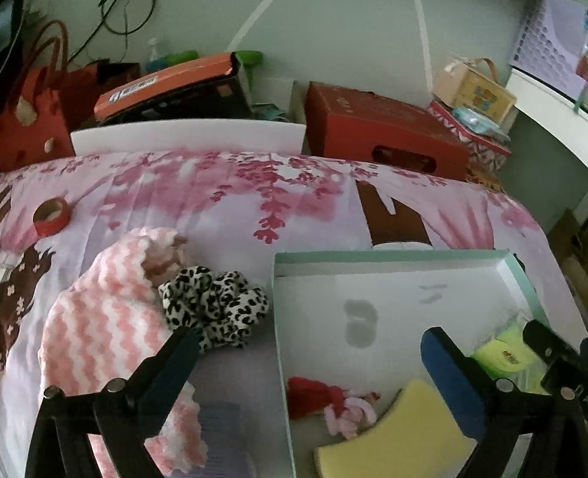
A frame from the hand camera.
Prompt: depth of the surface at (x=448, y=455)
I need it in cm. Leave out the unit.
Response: 10.3

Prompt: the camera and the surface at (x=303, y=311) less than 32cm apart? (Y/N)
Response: Y

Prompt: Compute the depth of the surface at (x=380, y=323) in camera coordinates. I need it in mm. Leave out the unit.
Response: 200

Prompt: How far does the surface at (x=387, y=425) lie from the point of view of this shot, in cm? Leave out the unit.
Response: 12.0

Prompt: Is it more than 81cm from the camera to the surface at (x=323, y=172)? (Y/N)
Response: N

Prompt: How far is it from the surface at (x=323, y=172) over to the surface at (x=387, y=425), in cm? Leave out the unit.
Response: 29.9

